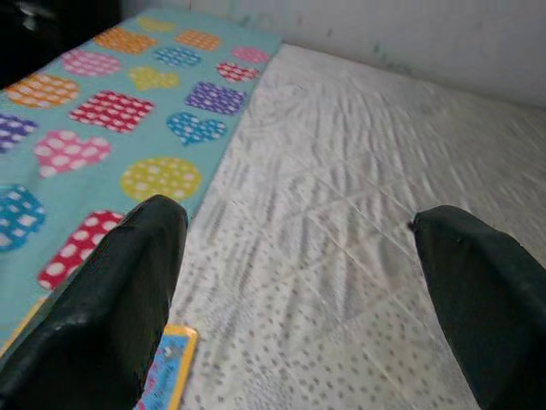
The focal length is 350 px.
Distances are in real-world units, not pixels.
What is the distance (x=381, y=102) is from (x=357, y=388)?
88.4cm

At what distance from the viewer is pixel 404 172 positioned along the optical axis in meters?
0.783

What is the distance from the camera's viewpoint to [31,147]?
2.004 ft

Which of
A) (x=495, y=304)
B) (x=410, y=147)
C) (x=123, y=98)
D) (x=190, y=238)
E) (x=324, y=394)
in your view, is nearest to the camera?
(x=495, y=304)

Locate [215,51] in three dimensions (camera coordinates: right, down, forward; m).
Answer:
(-0.180, -0.482, 1.089)

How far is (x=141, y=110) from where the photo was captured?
0.767 metres

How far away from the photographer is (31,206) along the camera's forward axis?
51.3cm

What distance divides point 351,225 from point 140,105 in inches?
21.08

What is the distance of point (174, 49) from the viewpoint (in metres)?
1.032

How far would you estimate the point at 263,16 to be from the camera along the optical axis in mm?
1299

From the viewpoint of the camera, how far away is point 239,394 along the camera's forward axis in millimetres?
379

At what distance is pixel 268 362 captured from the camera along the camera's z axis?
0.411 m

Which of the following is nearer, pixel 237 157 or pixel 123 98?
pixel 237 157

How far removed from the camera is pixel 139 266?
65 mm

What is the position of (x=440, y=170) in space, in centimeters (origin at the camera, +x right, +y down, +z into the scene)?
(40.0, -8.3, 82.8)

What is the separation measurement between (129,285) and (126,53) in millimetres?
1053

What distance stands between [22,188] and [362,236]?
0.550 meters

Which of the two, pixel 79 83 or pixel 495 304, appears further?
pixel 79 83

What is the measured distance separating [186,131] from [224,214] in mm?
258

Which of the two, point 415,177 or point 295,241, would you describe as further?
point 415,177

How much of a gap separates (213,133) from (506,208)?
66.5cm

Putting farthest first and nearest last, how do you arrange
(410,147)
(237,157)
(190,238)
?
(410,147) > (237,157) > (190,238)

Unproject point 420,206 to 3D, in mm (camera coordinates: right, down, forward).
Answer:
(298, 3, 700)
